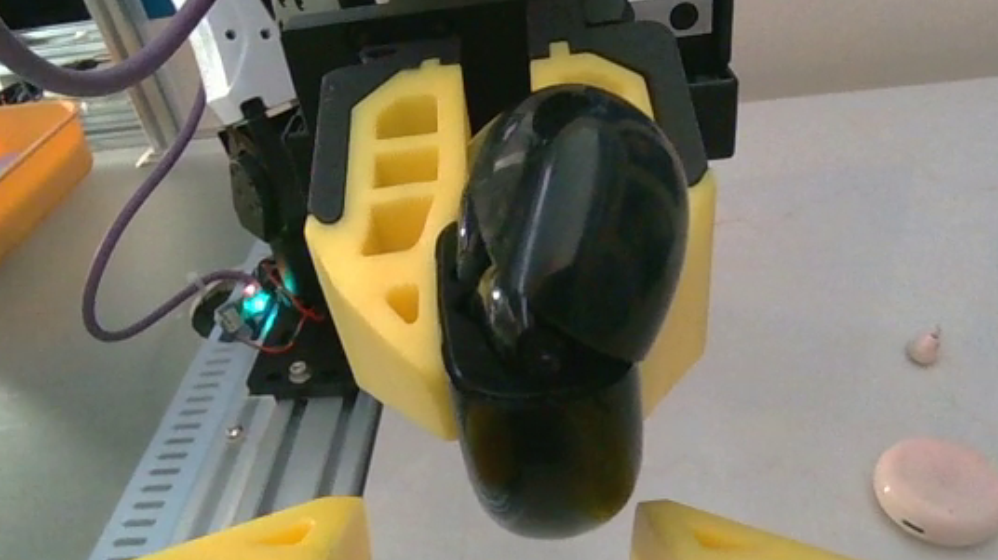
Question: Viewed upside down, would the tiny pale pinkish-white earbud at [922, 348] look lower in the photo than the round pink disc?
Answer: Yes

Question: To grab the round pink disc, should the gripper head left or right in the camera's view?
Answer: Right

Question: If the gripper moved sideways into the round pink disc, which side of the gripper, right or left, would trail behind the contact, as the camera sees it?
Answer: Left

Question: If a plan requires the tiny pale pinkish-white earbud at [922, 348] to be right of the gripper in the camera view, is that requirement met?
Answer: Yes

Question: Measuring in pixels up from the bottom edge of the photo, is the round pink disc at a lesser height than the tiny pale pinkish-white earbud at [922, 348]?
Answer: Yes

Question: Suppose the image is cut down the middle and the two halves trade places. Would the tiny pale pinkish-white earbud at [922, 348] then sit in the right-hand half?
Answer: No

